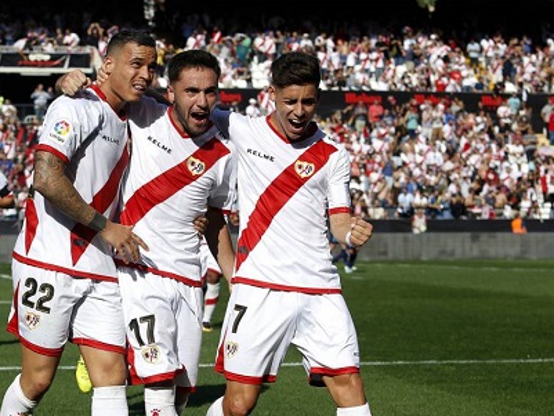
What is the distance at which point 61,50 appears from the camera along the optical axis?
4867cm

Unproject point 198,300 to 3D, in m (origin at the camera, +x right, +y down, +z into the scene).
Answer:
(-0.47, 0.56, 8.24)

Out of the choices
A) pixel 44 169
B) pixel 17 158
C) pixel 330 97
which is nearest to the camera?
pixel 44 169

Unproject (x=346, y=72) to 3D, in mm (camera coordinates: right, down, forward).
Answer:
(2553, -5009, 50745)

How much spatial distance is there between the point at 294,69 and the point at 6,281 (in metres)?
21.5

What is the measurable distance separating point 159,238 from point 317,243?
935 millimetres

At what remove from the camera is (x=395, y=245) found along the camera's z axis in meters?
39.6

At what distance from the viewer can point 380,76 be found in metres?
50.7

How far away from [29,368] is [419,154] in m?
38.2

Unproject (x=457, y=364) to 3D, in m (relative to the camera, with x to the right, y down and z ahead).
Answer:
(1.89, 1.63, 14.39)

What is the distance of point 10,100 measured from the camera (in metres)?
50.6

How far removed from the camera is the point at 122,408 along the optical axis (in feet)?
26.0

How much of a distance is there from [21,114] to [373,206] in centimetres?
1157

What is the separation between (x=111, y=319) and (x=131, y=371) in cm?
32

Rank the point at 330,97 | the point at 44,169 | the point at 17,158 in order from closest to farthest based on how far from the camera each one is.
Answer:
the point at 44,169 < the point at 17,158 < the point at 330,97

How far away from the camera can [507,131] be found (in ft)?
162

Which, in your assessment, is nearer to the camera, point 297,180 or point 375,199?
point 297,180

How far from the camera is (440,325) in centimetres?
1881

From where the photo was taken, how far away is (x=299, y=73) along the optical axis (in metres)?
7.95

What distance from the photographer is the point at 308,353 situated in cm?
800

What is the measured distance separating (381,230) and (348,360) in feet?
106

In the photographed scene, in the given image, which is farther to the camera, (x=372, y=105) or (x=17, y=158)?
(x=372, y=105)
